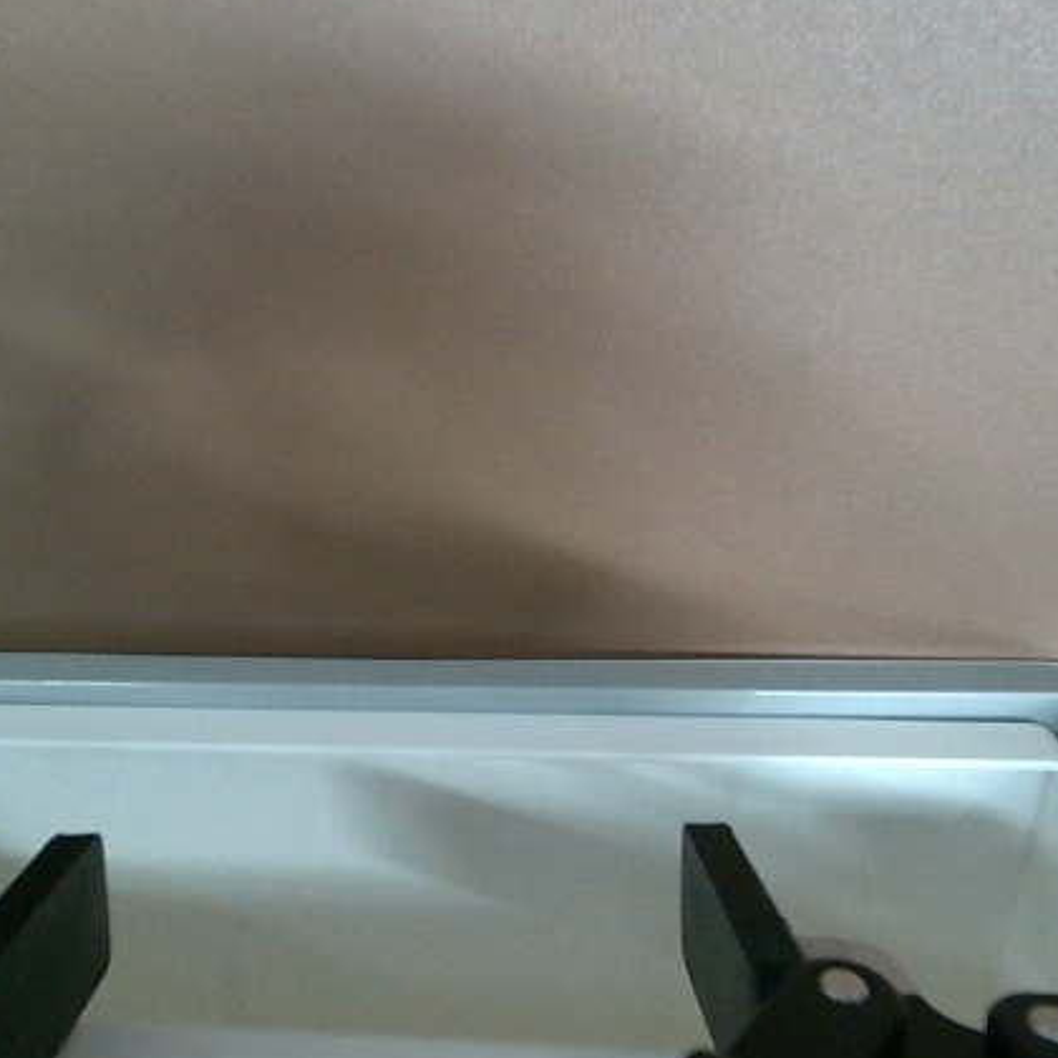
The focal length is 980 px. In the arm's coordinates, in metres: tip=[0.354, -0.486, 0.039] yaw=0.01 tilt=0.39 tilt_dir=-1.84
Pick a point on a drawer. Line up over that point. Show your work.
Drawer: pixel (404, 686)
Spot straight below the gripper: (413, 788)
Error right in the picture ~ -0.004 m
Error up in the picture ~ 0.010 m
Picture right, in the arm's axes = (cos(yaw), sin(yaw)) = (cos(0.01), sin(0.01)) = (1.000, 0.010)
Picture up, in the arm's axes = (-sin(yaw), cos(yaw)) = (-0.010, 1.000)
Move = error right * picture right + error up * picture up = -0.004 * (1.000, 0.010) + 0.010 * (-0.010, 1.000) = (-0.004, 0.010) m
Goal = tip + move = (0.354, -0.486) + (-0.004, 0.010) = (0.350, -0.476) m
Distance to move = sqrt((-0.004)**2 + 0.010**2) = 0.011 m
Lined up before moving (within 0.02 m)? 0.011 < 0.02, so yes
